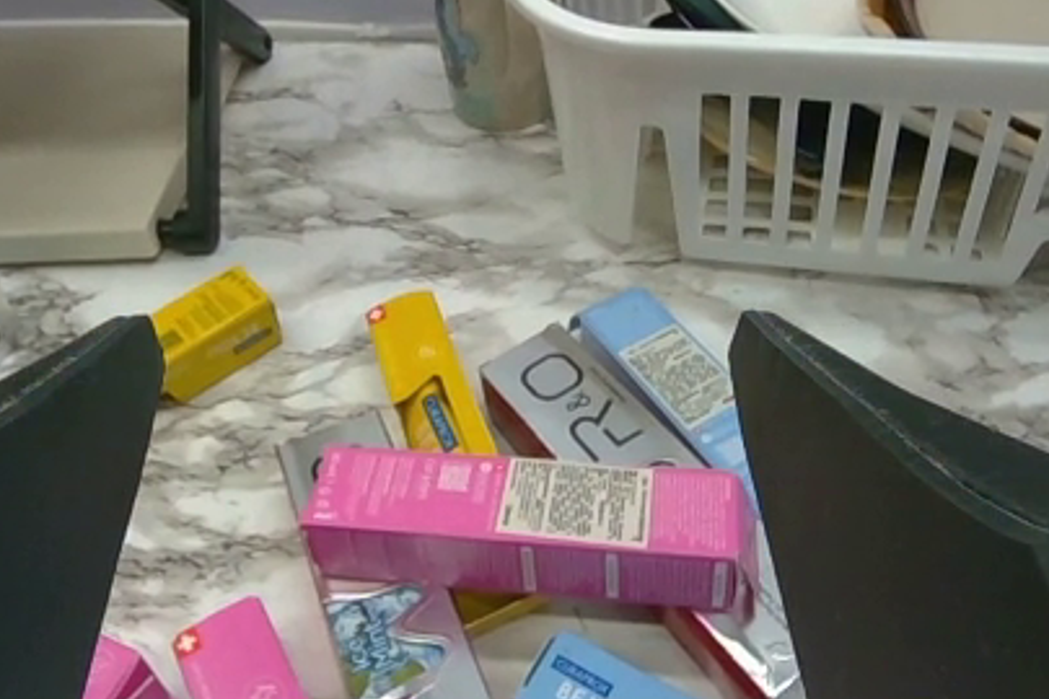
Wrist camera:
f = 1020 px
| the pink carton at (402, 516) width (real) (cm) | 4.8 |
| longest side of the pink carton at (402, 516) (cm) | 16.1 |
| distance from camera to the pink carton at (402, 516) (cm) | 37.4 |
